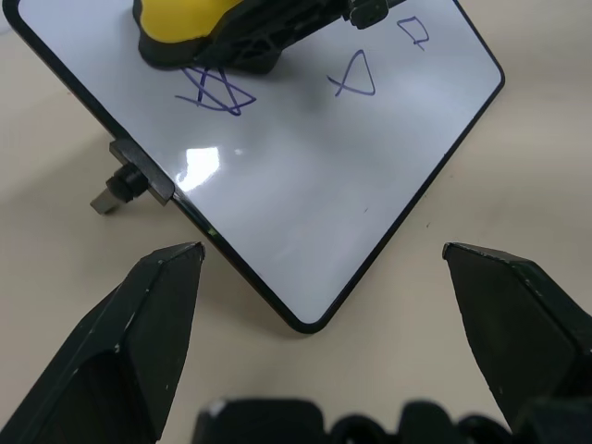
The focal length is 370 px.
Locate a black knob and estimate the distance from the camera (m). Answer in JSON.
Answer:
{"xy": [117, 189], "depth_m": 0.150}

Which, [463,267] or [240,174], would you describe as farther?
[240,174]

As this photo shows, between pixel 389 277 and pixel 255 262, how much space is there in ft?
0.26

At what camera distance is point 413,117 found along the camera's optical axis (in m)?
0.24

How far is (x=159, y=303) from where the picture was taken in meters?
0.07

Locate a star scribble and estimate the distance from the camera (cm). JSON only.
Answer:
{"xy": [215, 92], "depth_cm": 18.1}

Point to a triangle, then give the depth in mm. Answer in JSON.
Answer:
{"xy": [354, 75], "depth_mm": 226}

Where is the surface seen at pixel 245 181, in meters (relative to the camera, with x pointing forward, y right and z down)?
(0.181, -0.025, -0.021)

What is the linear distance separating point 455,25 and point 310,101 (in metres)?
0.17

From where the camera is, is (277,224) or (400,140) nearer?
(277,224)

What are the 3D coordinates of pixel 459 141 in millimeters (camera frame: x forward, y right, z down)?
(259, 116, -59)

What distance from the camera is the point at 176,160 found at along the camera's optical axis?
167 millimetres

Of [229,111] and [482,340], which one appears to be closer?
[482,340]

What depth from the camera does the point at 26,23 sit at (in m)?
0.15

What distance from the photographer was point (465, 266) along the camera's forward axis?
9.6 centimetres

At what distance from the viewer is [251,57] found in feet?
0.58

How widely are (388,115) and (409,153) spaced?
0.091 feet

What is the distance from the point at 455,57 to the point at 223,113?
0.20 meters

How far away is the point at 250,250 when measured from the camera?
0.18m

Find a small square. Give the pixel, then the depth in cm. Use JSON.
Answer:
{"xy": [413, 30], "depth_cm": 26.0}

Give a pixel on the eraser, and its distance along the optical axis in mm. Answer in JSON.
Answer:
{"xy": [179, 24], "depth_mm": 156}

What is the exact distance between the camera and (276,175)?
7.46 inches
